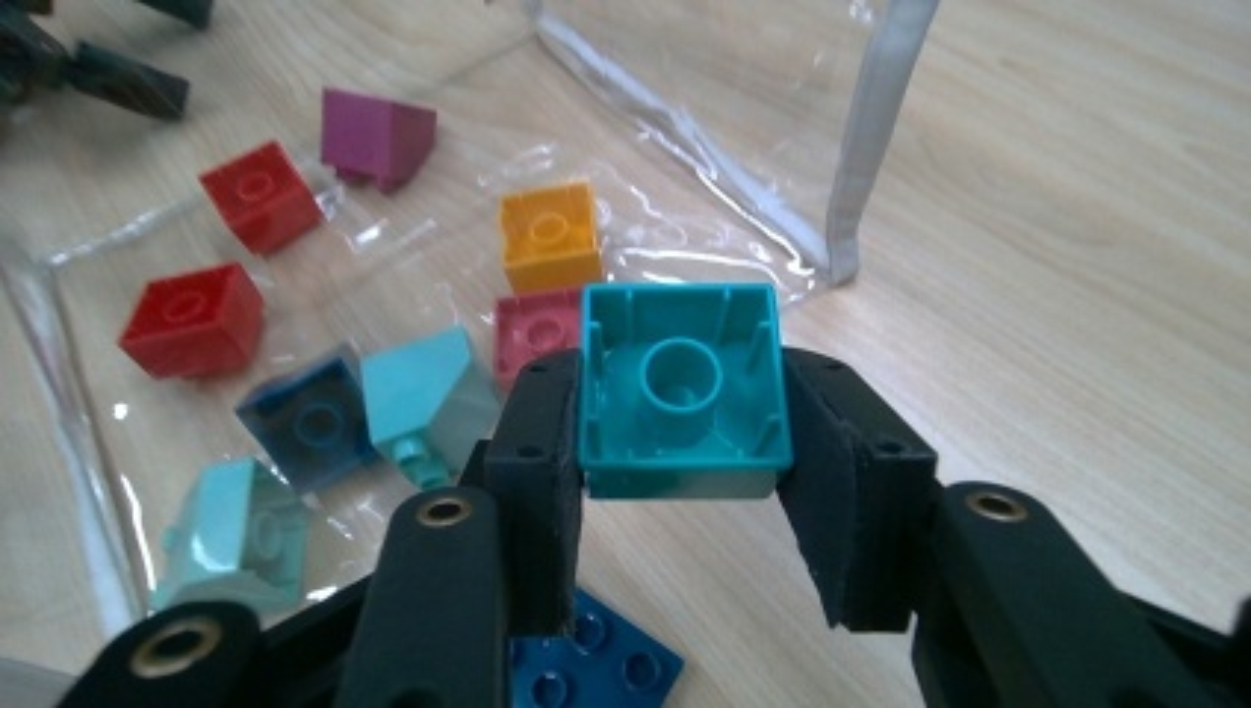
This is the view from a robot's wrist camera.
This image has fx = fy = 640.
Measure the width of the orange block located at (x=544, y=213) from the image. In m, please. Roughly is fine. Use a full sentence.
=> Edge to edge, the orange block located at (x=544, y=213) spans 0.03 m.
How far is the teal block located at (x=683, y=426) from where the picture was taken? In m, please. Roughly is fine. Use a full sentence.
=> The teal block located at (x=683, y=426) lies at roughly 0.10 m from the camera.
The pink block located at (x=376, y=128) — depth? In m, please. Roughly is fine. Use a full sentence.
=> The range from the camera to the pink block located at (x=376, y=128) is 0.24 m.
